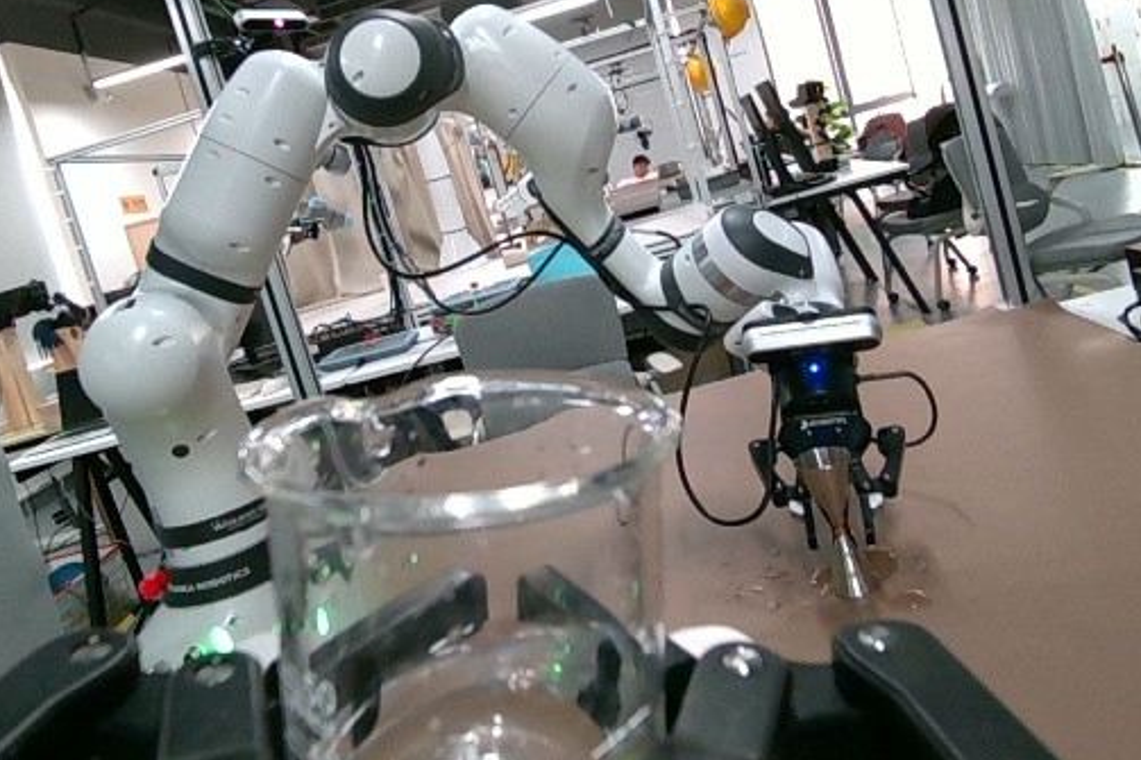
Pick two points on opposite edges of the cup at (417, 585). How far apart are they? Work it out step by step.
Physical span ≈ 4.5 cm
Endpoints: (275, 585), (661, 585)
Span in pixels = 661 - 275 = 386 px
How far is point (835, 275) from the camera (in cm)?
85.5
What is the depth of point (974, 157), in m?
1.349
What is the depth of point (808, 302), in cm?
81.7
